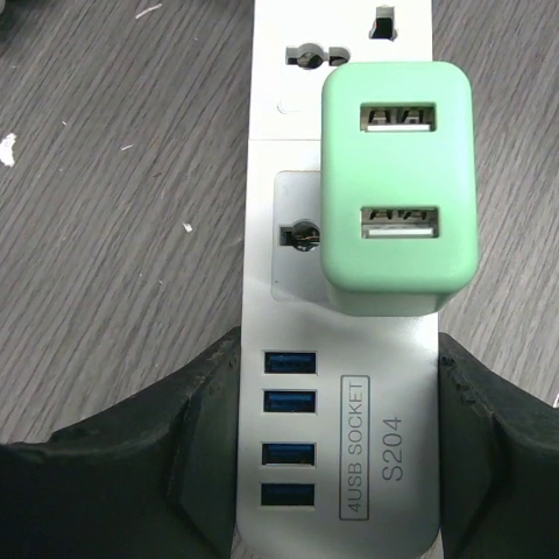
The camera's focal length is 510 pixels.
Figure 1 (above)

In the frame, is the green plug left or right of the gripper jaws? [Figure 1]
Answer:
Right
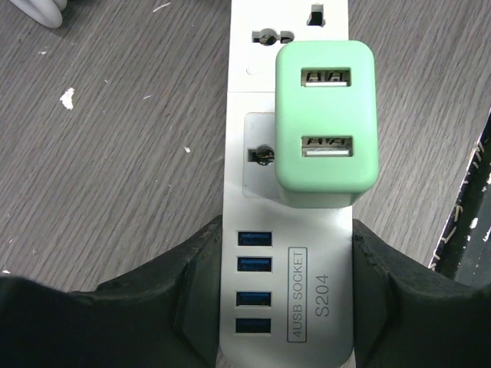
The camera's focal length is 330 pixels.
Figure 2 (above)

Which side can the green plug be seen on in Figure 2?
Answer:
Right
